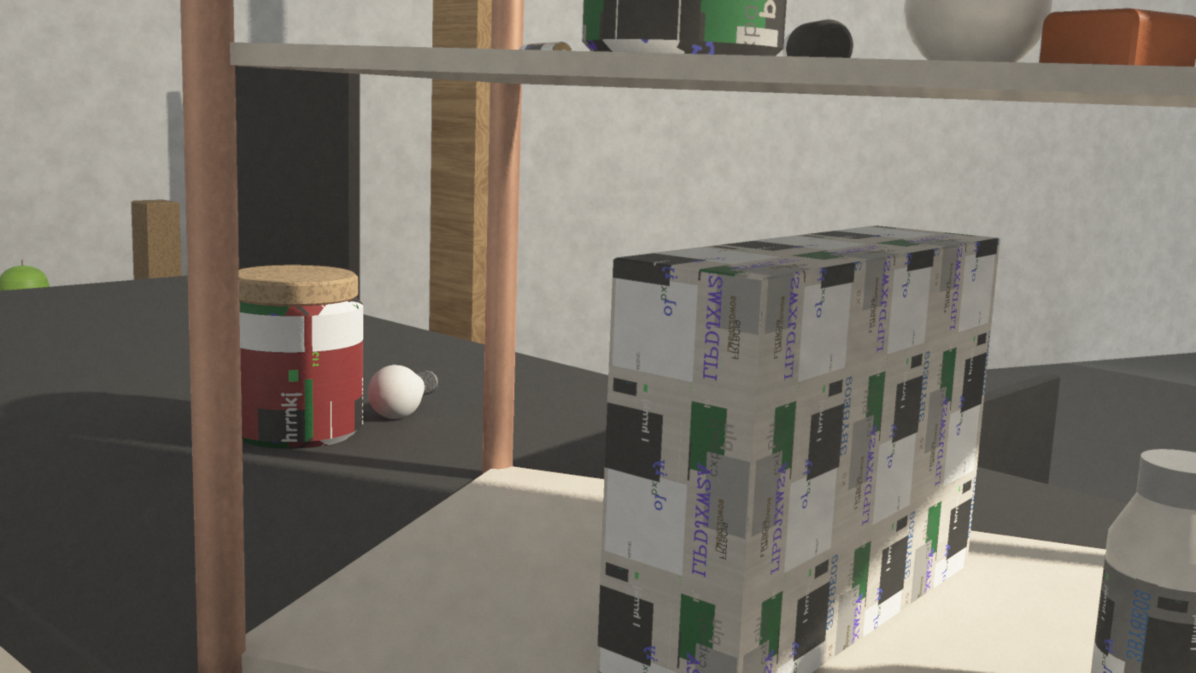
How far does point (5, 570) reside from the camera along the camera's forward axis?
1.817 ft

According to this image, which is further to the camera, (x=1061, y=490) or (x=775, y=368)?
(x=1061, y=490)

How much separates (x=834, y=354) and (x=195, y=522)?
0.802 feet

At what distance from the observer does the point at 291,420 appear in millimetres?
749

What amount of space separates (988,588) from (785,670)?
15.7 centimetres

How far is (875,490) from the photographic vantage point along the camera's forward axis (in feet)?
1.597

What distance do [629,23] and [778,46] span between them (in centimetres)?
5.6

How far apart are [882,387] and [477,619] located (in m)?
0.191

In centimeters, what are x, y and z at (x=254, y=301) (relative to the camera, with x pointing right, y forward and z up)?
(-21.0, 74.1, 2.1)

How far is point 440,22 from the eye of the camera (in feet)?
8.725

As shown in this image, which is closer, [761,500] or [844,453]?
[761,500]

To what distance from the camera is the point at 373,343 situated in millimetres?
1085

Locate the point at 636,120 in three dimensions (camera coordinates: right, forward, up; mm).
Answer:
(123, 3908, 695)

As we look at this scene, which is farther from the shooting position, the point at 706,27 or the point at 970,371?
the point at 970,371

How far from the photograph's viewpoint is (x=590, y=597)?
531 millimetres

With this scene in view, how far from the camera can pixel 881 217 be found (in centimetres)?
441.4

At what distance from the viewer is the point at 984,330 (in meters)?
0.555
